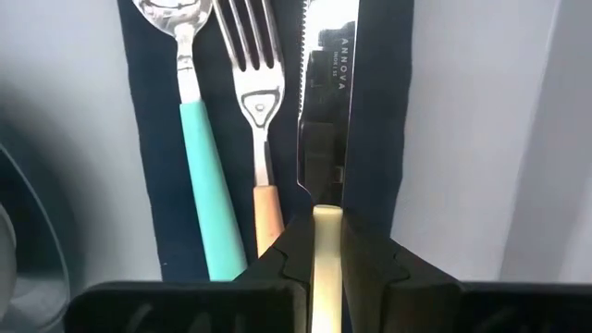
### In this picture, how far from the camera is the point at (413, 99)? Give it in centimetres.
12.6 cm

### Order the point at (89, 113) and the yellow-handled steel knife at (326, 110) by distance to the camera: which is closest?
The yellow-handled steel knife at (326, 110)

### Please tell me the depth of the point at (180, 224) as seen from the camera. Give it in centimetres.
15.9 cm

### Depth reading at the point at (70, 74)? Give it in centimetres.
15.3 cm

